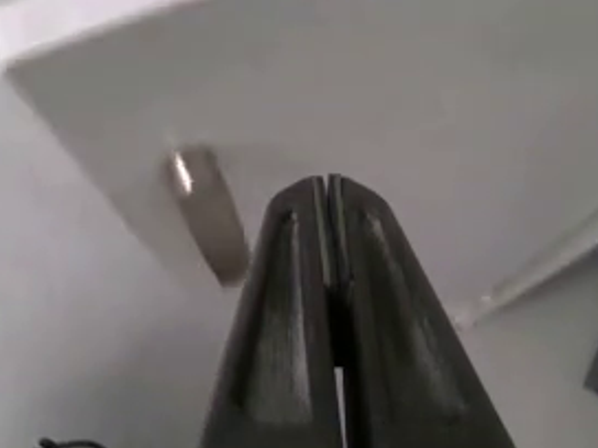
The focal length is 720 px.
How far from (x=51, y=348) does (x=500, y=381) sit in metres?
0.613

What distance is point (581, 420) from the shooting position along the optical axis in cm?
94.0

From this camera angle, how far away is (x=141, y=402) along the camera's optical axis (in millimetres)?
977

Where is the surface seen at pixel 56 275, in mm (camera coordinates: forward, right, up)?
(1015, -347, -74)

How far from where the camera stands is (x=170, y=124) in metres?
0.175

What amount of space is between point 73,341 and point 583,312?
0.694 meters

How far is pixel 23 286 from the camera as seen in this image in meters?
1.016

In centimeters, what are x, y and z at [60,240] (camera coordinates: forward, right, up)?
(102.4, -34.3, -2.4)

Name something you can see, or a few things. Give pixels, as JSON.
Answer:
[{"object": "slim metal handle", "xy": [205, 211]}]

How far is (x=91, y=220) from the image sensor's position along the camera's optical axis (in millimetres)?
1027

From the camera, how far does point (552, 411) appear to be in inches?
37.15

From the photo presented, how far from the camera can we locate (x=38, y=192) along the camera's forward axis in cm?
103.8

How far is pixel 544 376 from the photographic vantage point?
95.3 cm
